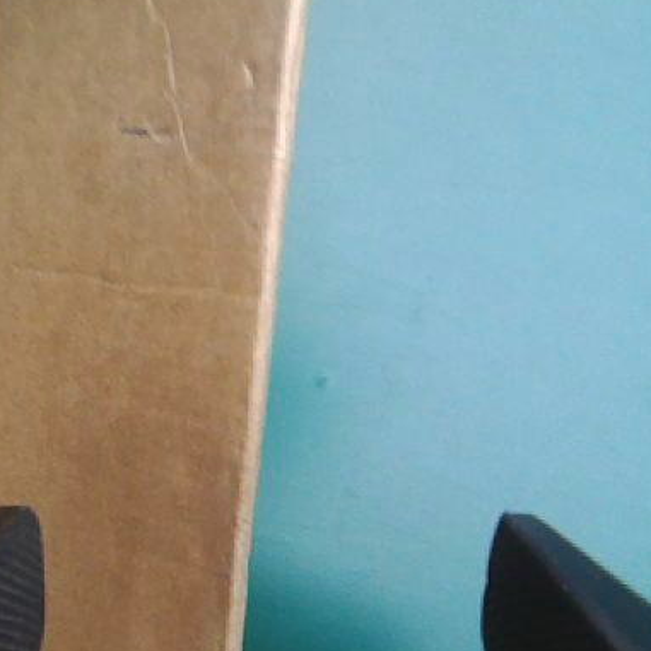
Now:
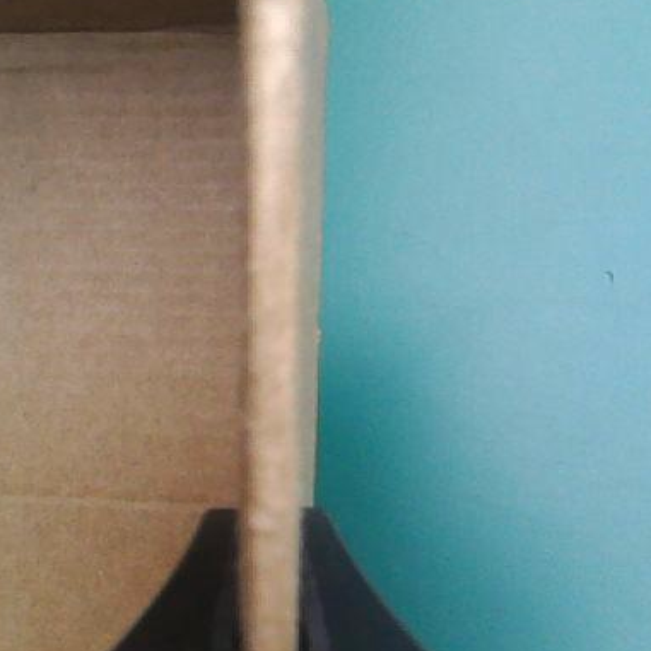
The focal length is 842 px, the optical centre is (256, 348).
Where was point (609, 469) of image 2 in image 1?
[373, 52]
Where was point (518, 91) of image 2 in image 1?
out of view
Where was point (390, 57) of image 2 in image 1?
out of view
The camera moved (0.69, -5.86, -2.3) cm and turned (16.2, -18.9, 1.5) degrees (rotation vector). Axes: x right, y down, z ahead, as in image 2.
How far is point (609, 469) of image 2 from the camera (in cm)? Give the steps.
Same point in image 1: (373, 52)
Lens distortion: small
Corrected for the turn = (373, 52) rotated by (-16.2, 18.9, -1.5) degrees = (661, 280)
Shift in y = 280 - 469 = -189 px
Pixels from centre = 280 - 348 = -68 px
Depth = (focal length · move down - pixels from centre · move ahead) / shift = (842 · (-5.86) - (-68) · (-2.3)) / (-189) = (-4934.12 - 156.4) / (-189) = -5090.52 / (-189) = 26.9 cm
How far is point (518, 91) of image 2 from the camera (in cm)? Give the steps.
Same point in image 1: out of view, so can't triangulate
Depth by eye ≈ 31.0 cm
